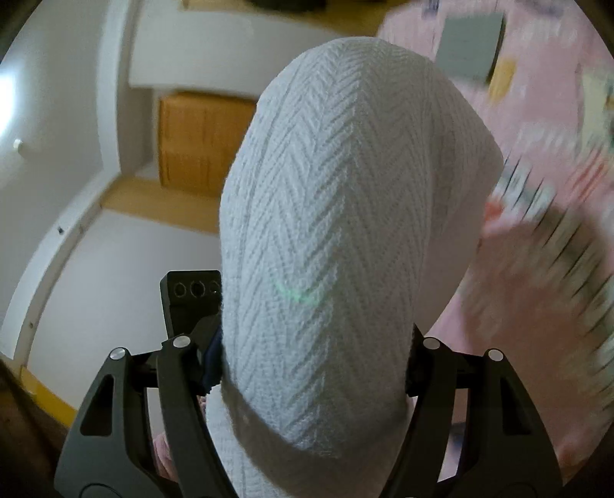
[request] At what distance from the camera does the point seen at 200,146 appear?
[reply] Roughly 1.93m from the viewpoint.
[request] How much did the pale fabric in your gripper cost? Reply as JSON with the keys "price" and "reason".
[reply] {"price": null, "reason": "No price can be seen in the photo, so I can't tell what the fabric cost."}
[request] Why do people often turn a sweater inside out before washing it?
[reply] To reduce pilling and fading on the outside.
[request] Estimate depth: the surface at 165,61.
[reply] It's roughly 1.42m from the lens.
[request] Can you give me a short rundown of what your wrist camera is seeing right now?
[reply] A pale, textured piece of fabric fills the middle of the view, held up between the dark parts of my gripper. Behind it on the right is a blurry pinkish patterned surface with a few other things on it. On the left are pale walls and an orange-brown wooden-looking panel, and the room appears tilted.
